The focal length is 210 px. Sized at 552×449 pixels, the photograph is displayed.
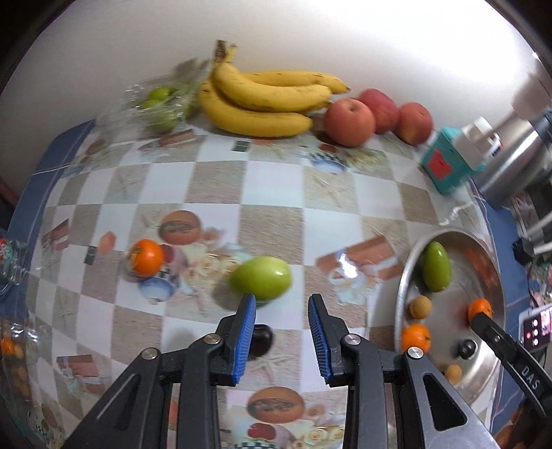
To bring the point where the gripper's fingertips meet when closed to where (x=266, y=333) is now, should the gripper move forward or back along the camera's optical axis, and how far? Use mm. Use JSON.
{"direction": "forward", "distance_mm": 31}

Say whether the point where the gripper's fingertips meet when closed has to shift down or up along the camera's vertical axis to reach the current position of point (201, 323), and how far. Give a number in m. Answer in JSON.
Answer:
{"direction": "down", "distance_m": 0.039}

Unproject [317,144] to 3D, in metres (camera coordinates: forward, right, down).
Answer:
(0.269, 0.052, -0.136)

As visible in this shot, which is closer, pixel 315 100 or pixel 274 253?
pixel 274 253

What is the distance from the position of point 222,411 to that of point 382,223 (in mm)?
263

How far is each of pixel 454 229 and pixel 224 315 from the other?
0.282 metres

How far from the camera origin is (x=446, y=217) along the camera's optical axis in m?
0.247

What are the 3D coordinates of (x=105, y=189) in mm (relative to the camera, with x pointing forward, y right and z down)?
(219, -249, -77)

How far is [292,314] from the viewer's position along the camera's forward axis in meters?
0.188

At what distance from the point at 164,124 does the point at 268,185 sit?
7.68 inches

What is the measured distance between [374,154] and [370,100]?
9.4cm

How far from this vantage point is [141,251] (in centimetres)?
16.7

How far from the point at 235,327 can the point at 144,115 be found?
0.314m

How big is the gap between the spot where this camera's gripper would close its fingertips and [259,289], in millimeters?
36

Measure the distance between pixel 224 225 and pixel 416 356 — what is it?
0.198 metres

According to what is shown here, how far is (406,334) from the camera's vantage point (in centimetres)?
16.5

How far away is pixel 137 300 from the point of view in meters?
0.178

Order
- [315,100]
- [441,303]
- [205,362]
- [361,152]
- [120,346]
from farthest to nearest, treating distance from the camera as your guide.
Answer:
[361,152] → [315,100] → [441,303] → [120,346] → [205,362]

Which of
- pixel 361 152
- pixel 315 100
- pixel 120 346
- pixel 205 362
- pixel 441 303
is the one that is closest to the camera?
pixel 205 362

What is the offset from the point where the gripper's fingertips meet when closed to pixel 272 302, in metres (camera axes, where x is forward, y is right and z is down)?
(0.060, -0.007, 0.020)

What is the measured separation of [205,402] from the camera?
46 mm

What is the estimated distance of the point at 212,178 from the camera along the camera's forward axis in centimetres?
23.3

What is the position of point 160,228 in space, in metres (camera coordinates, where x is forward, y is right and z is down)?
(0.208, -0.132, -0.016)

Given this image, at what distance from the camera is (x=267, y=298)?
168mm

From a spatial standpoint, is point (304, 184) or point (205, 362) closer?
point (205, 362)

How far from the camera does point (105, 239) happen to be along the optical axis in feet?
0.647
